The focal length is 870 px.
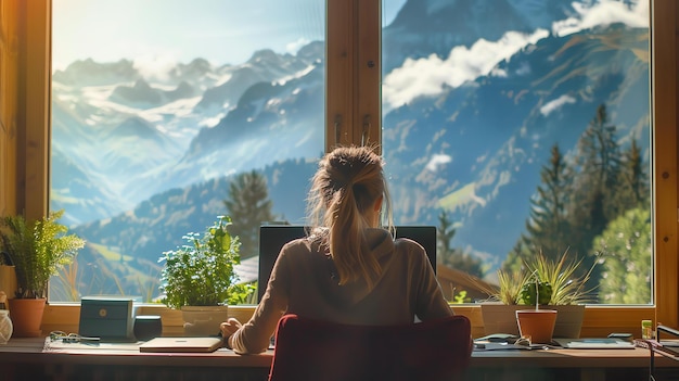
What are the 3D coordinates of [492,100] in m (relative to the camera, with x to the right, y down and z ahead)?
(0.60, -0.35, 3.41)

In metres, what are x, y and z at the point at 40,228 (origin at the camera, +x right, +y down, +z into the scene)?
(-1.13, 0.14, 3.30)

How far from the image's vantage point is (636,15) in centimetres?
343

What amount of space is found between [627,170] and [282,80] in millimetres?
1393

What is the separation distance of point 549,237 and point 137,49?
1.79 meters

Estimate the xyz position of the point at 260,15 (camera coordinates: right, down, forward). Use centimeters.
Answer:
(-31, -70, 347)

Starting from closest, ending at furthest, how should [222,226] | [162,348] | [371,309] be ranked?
[371,309]
[162,348]
[222,226]

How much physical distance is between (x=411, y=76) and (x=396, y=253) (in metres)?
1.36

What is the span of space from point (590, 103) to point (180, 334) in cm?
181

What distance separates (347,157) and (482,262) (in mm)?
1241

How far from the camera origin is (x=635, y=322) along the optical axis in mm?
3283

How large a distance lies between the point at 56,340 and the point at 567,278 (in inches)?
74.3

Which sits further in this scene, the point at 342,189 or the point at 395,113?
the point at 395,113

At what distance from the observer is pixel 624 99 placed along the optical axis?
341 cm

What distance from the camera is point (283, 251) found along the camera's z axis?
225 cm

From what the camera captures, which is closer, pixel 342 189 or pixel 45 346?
pixel 342 189

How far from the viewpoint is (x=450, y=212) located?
11.1ft

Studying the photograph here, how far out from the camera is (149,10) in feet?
11.5

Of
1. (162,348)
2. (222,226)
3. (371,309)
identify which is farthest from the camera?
(222,226)

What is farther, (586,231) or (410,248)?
(586,231)

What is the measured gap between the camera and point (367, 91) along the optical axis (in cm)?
337

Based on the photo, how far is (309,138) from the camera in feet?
11.3

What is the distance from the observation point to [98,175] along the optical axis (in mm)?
3488
